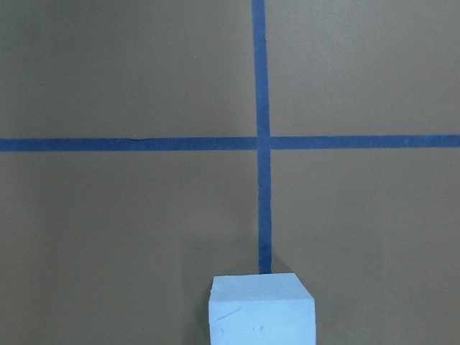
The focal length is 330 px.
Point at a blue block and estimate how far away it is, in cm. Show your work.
Location: (261, 309)
Endpoints: (209, 309), (314, 309)
Span in the image = 314 - 209 = 105 px
True span ≈ 5.5 cm
Depth = focal length × true span / span in the image = 330 × 5.5 / 105 = 17.3 cm
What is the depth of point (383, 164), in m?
0.241
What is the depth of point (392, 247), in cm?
23.9
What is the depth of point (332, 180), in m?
0.241
